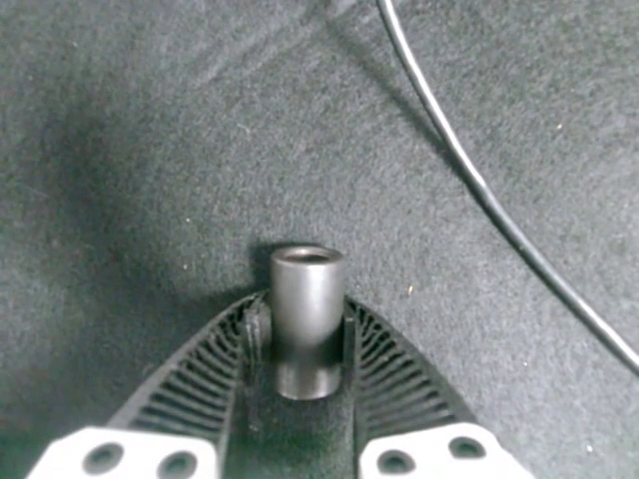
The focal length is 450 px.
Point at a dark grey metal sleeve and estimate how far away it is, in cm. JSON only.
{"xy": [307, 273], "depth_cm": 11.0}
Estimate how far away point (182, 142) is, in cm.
14.0
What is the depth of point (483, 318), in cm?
12.5
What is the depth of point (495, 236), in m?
0.12
